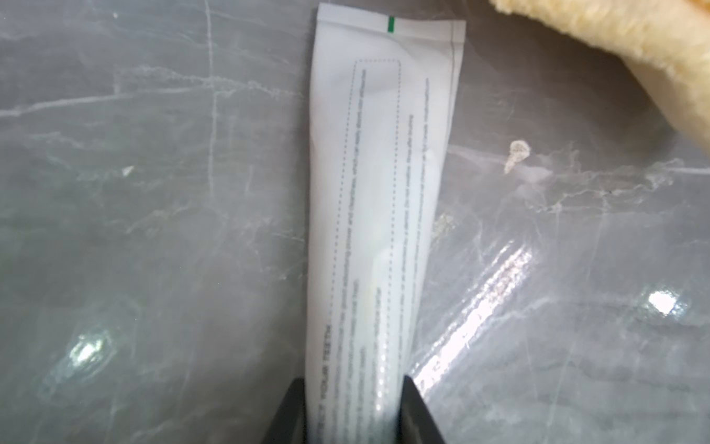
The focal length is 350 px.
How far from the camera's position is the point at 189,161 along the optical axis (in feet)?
0.346

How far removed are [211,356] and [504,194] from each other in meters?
0.104

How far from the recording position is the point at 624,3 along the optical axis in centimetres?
7.7

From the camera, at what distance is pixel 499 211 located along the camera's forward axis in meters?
0.121

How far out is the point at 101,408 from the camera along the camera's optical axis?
96 mm

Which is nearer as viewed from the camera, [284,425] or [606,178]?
[284,425]

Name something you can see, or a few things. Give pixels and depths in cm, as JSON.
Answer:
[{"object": "cloth", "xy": [651, 24], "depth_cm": 7.7}, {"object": "white toothpaste tube", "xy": [379, 216], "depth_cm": 9.3}]

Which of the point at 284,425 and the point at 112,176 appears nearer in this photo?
the point at 284,425

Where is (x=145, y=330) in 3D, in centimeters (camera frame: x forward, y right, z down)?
(9.9, -5.8, 2.8)

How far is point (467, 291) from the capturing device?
116 millimetres

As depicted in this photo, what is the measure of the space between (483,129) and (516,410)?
87 millimetres

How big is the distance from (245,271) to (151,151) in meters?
0.044

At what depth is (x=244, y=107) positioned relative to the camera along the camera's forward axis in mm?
110

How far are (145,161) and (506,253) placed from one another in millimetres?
118

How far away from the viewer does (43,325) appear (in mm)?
95

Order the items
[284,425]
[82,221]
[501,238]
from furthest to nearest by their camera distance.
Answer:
[501,238] > [82,221] > [284,425]

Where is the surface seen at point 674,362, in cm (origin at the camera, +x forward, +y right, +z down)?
(12.7, 11.3, 4.6)

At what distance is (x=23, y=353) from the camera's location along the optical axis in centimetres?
9.4
